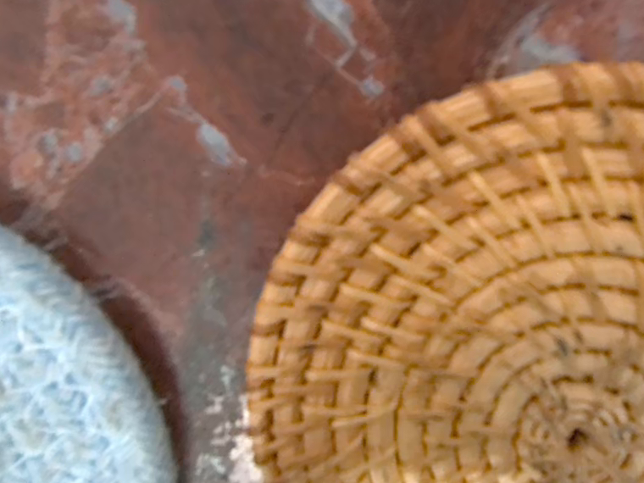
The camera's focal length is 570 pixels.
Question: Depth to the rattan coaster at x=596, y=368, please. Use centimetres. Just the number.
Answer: 8.7

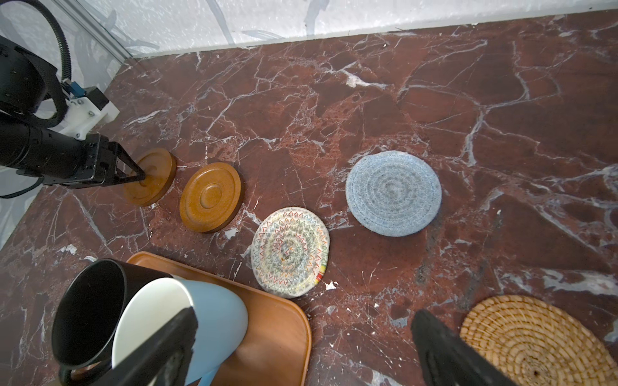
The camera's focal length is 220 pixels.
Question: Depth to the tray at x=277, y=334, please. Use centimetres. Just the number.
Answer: 24.8

